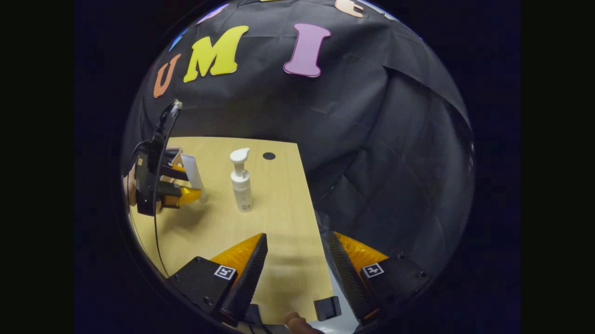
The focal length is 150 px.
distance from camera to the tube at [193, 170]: 11 inches
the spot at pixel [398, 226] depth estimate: 23 inches
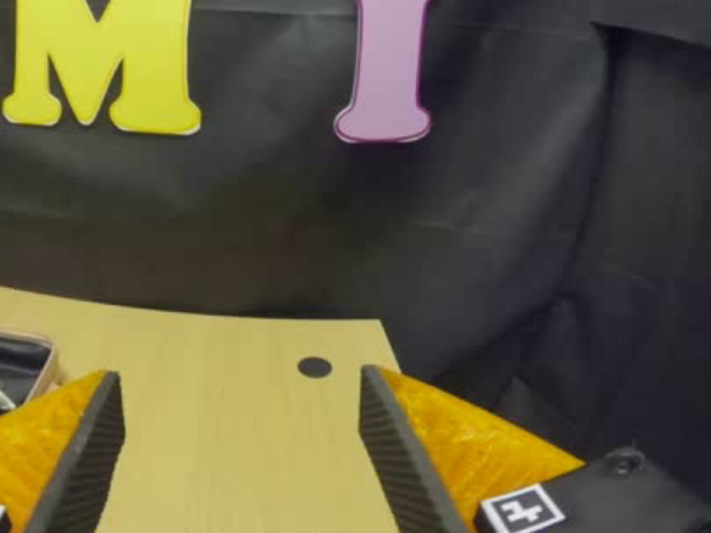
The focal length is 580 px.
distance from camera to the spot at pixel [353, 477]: 26 inches
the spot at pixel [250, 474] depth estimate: 25 inches
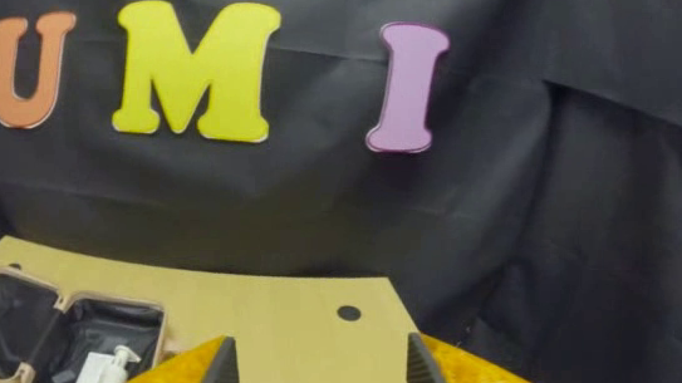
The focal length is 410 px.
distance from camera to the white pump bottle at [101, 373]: 20 inches
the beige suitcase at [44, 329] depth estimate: 21 inches
